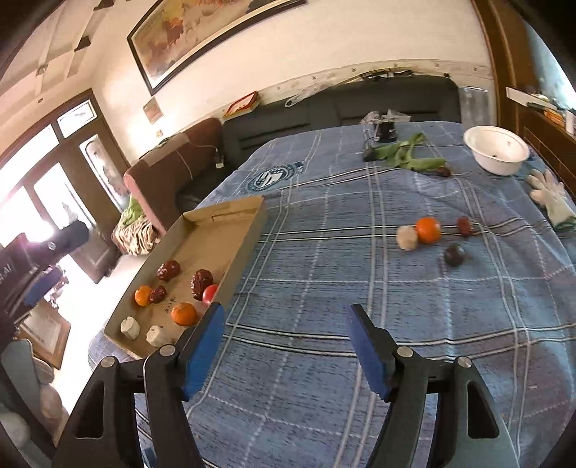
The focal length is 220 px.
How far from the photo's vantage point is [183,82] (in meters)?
1.52

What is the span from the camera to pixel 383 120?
1.424 feet

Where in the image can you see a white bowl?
(496, 149)

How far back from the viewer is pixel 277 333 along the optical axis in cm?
21.1

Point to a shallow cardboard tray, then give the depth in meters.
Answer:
(248, 230), 0.298 meters

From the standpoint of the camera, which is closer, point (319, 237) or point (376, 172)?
point (319, 237)

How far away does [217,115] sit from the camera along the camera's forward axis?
1.72m

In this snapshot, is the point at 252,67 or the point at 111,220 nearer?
the point at 252,67

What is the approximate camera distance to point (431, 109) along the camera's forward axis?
0.86 m

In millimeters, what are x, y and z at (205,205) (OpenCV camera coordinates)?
(-187, -101, 495)

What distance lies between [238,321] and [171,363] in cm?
17.7

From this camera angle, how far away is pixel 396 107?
0.95 metres

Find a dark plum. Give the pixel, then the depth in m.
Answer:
(454, 255), 0.182 m

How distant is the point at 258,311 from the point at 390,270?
0.15 metres

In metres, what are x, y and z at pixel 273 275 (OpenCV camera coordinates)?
(-0.013, 0.034, 0.273)

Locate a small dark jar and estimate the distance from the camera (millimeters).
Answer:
(386, 131), 439 millimeters

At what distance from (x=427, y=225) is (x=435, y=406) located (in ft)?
0.62

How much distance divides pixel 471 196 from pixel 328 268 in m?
0.24

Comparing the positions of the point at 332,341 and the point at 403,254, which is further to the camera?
the point at 403,254

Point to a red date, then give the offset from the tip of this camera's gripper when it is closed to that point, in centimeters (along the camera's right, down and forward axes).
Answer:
[464, 226], offset (21.6, -6.3, 7.1)

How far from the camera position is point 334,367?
166mm

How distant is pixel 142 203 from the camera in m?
1.35

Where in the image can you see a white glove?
[551,196]
